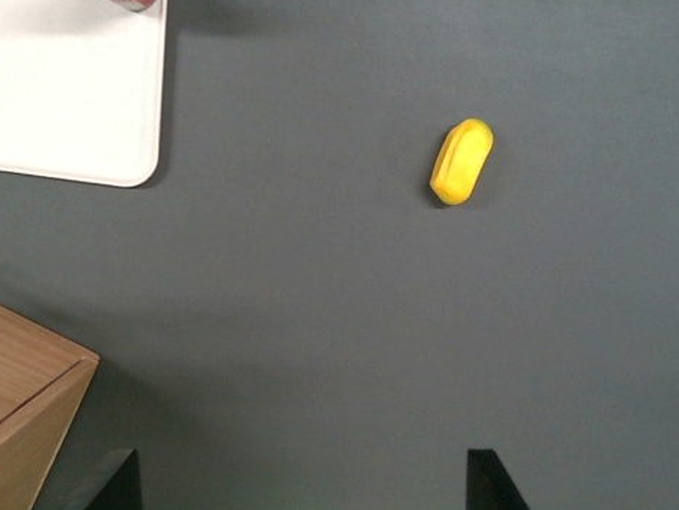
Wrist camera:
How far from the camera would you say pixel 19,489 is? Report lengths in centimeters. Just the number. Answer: 54.4
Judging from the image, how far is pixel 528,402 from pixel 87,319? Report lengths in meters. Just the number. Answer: 0.497
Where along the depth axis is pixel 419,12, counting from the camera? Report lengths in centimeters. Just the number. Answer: 53.5
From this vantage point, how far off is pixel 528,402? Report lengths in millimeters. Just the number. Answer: 618
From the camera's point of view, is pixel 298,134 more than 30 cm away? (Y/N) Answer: Y
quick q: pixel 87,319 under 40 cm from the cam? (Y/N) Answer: N
